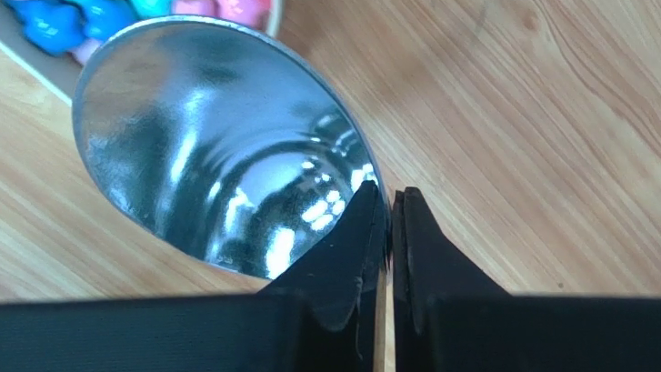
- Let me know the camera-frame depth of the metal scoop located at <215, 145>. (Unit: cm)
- 15.9cm
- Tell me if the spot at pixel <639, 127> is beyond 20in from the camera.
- No
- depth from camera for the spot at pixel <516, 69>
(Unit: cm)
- 28.3cm
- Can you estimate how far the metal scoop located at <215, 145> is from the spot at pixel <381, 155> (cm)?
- 15.5cm
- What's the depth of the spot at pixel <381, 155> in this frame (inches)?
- 11.9in
